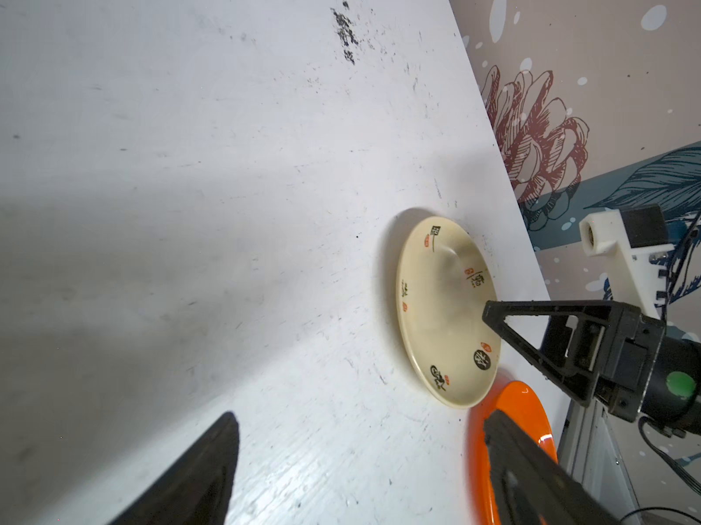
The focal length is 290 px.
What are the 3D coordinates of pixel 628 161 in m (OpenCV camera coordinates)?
(0.389, -0.133, 0.396)

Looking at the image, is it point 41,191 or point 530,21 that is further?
point 530,21

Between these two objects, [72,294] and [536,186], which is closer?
[72,294]

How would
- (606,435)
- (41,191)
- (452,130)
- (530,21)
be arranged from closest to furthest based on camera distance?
(41,191), (452,130), (530,21), (606,435)

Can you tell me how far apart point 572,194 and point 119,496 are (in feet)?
1.922

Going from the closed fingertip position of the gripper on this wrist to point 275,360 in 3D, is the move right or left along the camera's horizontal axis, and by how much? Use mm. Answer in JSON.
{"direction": "left", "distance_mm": 44}

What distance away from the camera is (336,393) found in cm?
18.2

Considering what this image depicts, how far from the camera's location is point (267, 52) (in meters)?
0.199

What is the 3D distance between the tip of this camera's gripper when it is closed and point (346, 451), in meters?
0.101

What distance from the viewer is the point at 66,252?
0.119 meters

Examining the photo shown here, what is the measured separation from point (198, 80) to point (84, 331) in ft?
0.427

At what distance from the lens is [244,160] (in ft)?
0.569

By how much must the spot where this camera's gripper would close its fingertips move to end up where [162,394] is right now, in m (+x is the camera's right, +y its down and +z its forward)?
(-0.083, 0.004, 0.033)

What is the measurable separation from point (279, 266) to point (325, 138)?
0.101 meters

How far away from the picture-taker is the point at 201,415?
13.6 centimetres

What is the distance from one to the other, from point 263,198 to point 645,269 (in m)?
0.276

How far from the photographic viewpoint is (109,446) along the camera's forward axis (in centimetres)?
11.6

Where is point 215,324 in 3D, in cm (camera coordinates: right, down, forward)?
(-6.6, 2.8, 14.7)

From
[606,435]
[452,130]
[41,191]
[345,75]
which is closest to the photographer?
[41,191]

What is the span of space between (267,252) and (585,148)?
500 millimetres

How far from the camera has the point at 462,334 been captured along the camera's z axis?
279 millimetres

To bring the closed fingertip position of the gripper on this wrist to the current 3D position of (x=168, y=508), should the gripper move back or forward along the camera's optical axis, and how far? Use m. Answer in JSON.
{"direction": "back", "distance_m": 0.032}

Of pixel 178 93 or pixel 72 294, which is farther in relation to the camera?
pixel 178 93

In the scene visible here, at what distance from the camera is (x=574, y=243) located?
1.554ft

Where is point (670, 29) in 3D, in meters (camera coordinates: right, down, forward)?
(0.386, -0.265, 0.336)

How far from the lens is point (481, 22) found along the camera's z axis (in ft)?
1.564

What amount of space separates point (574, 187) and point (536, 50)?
206 mm
